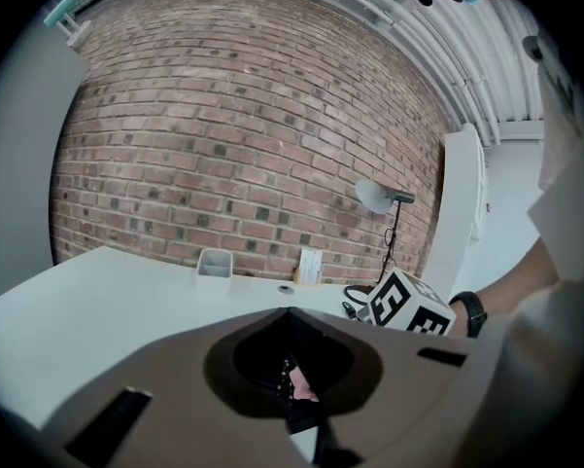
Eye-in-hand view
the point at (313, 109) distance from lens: 470mm
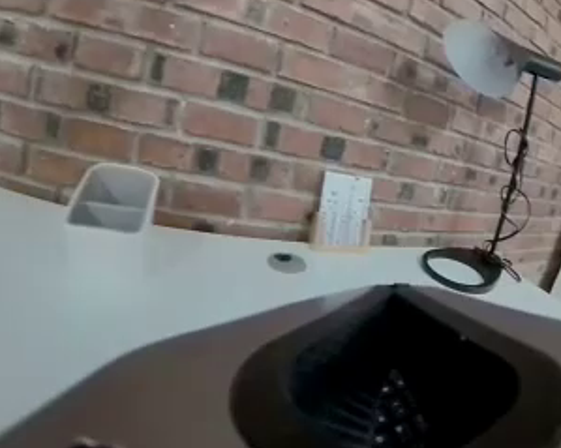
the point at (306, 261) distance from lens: 465mm
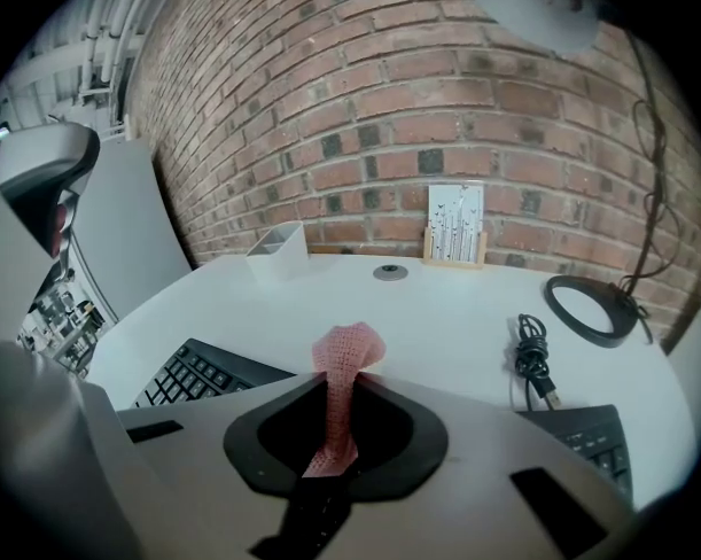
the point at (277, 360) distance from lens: 164mm
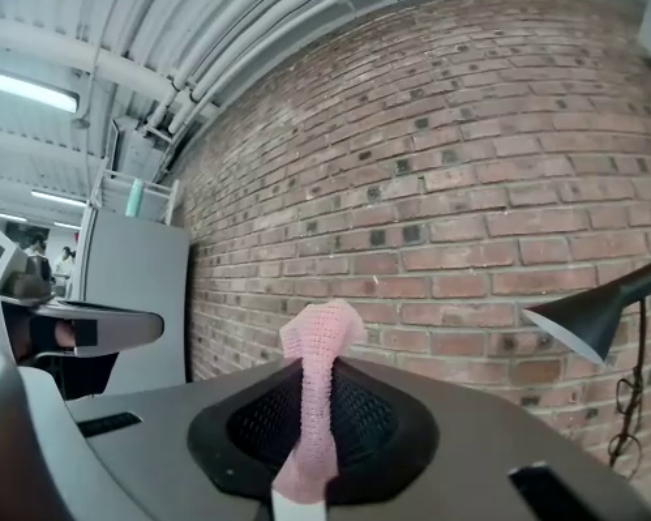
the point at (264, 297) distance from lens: 659mm
